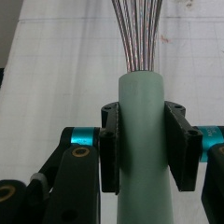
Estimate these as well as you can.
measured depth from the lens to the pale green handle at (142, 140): 7.8 centimetres
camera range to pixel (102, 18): 20.0 centimetres
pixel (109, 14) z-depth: 20.1 centimetres
